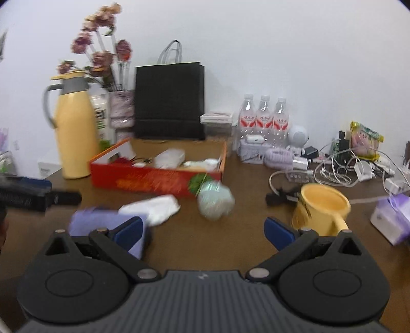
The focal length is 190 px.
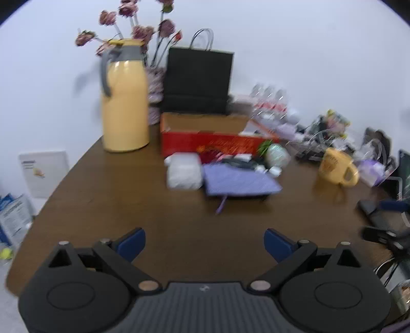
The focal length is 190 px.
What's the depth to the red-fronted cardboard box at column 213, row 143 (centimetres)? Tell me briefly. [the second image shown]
48.2 centimeters, roughly.

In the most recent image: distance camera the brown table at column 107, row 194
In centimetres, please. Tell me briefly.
Roughly 32.7 centimeters.

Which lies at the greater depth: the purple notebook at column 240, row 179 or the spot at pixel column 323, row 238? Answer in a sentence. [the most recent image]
The purple notebook at column 240, row 179, it's more distant.

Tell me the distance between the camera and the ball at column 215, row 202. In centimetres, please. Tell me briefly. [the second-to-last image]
Around 32.5 centimeters.

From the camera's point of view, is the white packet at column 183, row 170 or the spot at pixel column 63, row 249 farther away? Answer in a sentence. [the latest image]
It's the white packet at column 183, row 170.

